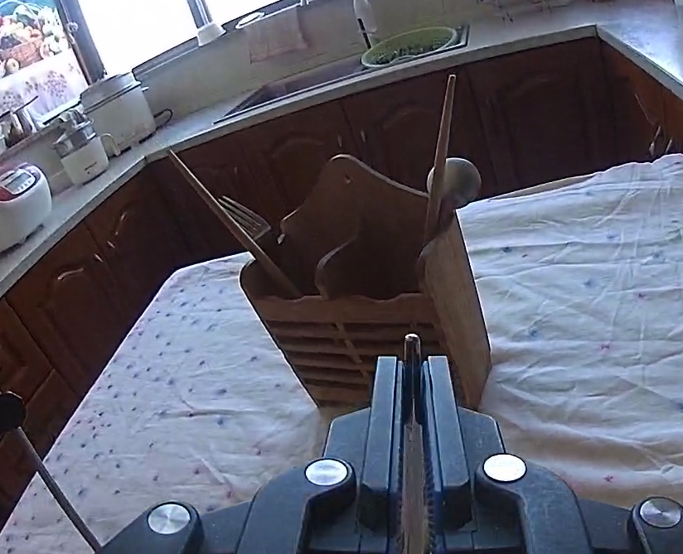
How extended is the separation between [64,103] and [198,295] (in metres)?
1.946

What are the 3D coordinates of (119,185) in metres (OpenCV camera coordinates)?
(-0.702, -0.271, 1.481)

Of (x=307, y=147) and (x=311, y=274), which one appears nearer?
(x=311, y=274)

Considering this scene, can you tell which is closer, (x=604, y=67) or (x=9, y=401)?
(x=9, y=401)

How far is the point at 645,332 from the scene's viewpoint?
0.340 meters

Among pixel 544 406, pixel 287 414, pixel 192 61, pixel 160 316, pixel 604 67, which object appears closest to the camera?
pixel 544 406

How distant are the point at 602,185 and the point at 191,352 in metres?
0.506

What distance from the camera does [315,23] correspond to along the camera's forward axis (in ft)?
5.622

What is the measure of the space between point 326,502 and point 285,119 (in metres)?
1.419

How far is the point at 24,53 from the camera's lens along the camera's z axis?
5.938 feet

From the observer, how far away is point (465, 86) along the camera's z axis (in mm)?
1229

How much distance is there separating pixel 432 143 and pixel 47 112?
1736 mm

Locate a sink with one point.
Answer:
(346,65)

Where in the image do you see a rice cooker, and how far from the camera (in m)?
(2, 206), 1.143 m

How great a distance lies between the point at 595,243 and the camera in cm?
44.8

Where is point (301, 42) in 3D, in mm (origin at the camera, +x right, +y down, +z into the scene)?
(-168, -868, 1765)

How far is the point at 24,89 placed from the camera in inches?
71.41

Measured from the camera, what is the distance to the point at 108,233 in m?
1.416

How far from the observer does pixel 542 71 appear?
114.7 cm
